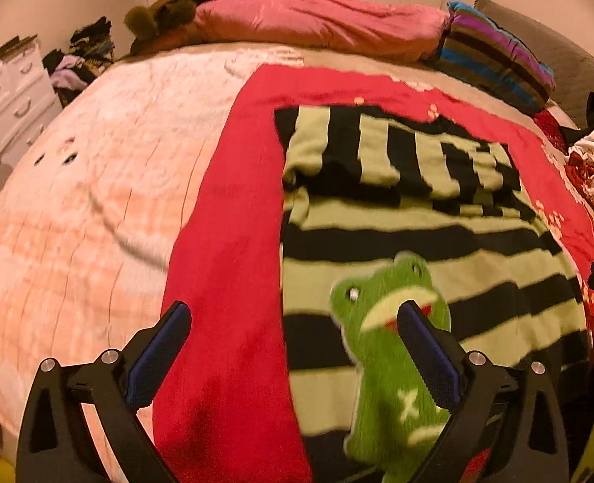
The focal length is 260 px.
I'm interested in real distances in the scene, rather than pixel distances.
The spot at pixel (171, 432) and the spot at pixel (260, 188) sit about twenty-three centimetres from each other.
The spot at pixel (438, 294) lies at a distance from the spot at pixel (354, 396) of about eleven centimetres.
From the viewpoint of this photo, the spot at pixel (260, 188) is twenty-six centimetres away.
The straight-line distance between the spot at pixel (316, 304) and the spot at pixel (297, 334) is three centimetres.
